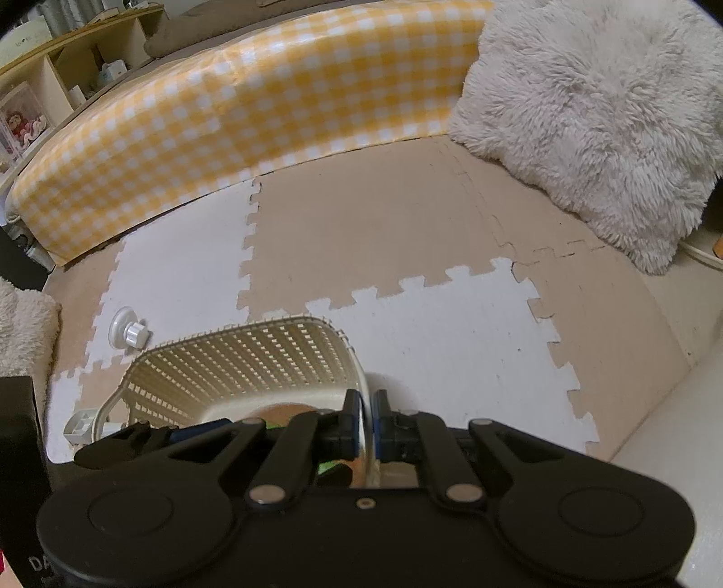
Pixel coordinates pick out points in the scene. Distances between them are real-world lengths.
d(point <398, 352>, point <562, 200>) - 260 mm
point <562, 200> depth estimate - 327 mm
closer one (point <398, 352>, point <638, 462>) - point <638, 462>
point <643, 356> distance from viewpoint - 236 mm
depth reading for point <560, 223> - 334 mm
depth of point <162, 130> - 365 mm
